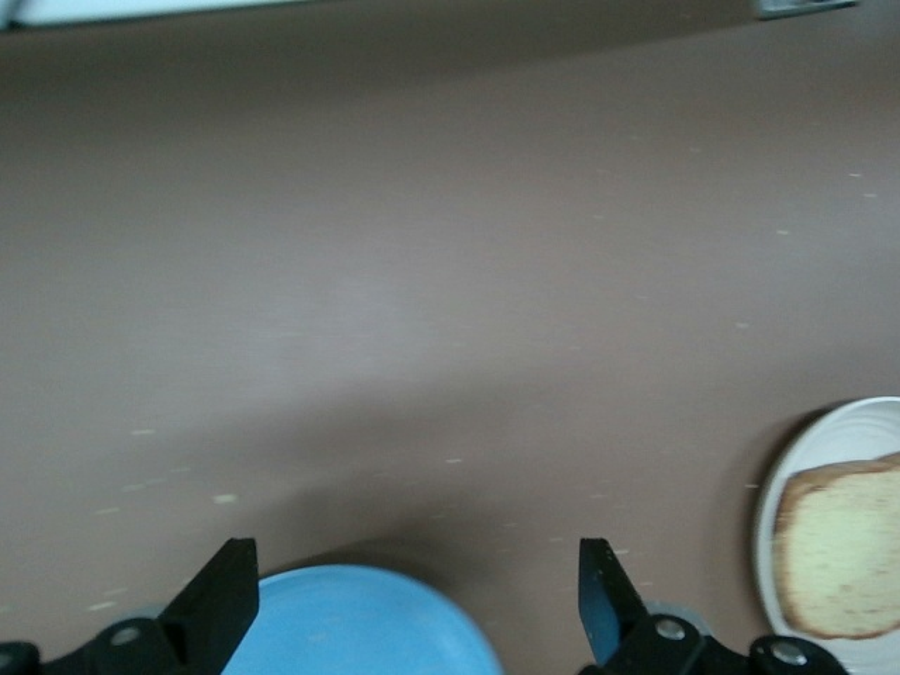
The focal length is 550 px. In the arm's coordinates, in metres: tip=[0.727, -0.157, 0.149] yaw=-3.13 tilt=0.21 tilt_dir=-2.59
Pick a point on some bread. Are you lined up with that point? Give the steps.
Bread: pixel (836, 547)
Going straight down, the gripper lands at: (389, 455)
Gap right in the picture ≈ 0.299 m
Gap up in the picture ≈ -0.075 m
Picture right, in the arm's axes = (cos(yaw), sin(yaw)) = (cos(-3.13), sin(-3.13)) = (-1.000, -0.012)
Picture up, in the arm's axes = (-sin(yaw), cos(yaw)) = (0.012, -1.000)
Move = gap right × picture right + gap up × picture up = 0.299 × (-1.000, -0.012) + (-0.075) × (0.012, -1.000) = (-0.300, 0.071) m
Goal = tip + move = (0.727, -0.157) + (-0.300, 0.071) = (0.427, -0.086) m
Length of the move = √((-0.300)² + 0.071²) = 0.308 m
Lined up (within 0.02 m)? 0.308 ≥ 0.02, so no
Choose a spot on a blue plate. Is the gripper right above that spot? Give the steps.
Blue plate: pixel (345, 619)
Going straight down, the gripper lands at: (389, 455)
Gap right in the picture ≈ -0.027 m
Gap up in the picture ≈ -0.088 m
Picture right, in the arm's axes = (cos(yaw), sin(yaw)) = (cos(-3.13), sin(-3.13)) = (-1.000, -0.012)
Picture up, in the arm's axes = (-sin(yaw), cos(yaw)) = (0.012, -1.000)
Move = gap right × picture right + gap up × picture up = -0.027 × (-1.000, -0.012) + (-0.088) × (0.012, -1.000) = (0.026, 0.088) m
Goal = tip + move = (0.727, -0.157) + (0.026, 0.088) = (0.753, -0.069) m
Length of the move = √(0.026² + 0.088²) = 0.092 m
Lined up (within 0.02 m)? 0.092 ≥ 0.02, so no
